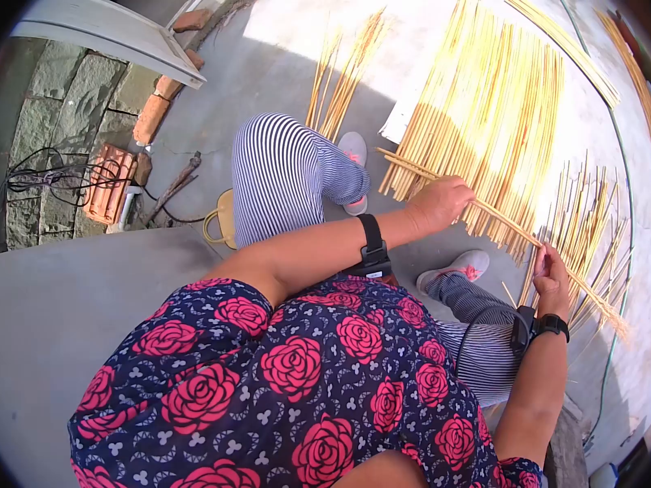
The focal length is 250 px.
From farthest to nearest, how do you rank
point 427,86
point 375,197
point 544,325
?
point 375,197, point 427,86, point 544,325

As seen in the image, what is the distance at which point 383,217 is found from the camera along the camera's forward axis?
34.5cm

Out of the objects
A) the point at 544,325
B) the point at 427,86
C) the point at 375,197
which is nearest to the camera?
the point at 544,325

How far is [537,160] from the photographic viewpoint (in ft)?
1.306

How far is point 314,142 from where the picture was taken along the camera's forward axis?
0.373 m

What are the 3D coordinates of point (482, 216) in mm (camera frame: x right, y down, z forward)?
(330, -60, 452)

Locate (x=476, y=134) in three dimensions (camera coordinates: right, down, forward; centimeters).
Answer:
(31.8, -23.4, 42.3)

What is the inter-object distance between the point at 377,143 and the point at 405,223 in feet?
1.520

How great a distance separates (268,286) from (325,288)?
105mm

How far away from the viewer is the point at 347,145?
681 millimetres

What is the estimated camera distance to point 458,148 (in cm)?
43.8

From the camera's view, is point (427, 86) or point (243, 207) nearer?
point (243, 207)

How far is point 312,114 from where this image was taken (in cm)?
71.7

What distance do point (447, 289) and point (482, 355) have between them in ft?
0.947

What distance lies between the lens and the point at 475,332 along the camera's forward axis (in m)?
0.351

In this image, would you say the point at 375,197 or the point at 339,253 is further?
the point at 375,197

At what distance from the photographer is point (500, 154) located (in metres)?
0.418

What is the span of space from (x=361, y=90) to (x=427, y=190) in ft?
1.751

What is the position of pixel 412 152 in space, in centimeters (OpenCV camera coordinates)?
(17.5, -18.6, 46.3)

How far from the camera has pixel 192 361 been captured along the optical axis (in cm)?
11.9

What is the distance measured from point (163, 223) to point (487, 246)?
1.264 metres

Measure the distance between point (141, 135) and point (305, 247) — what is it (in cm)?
105.6

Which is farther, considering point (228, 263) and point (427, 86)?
point (427, 86)
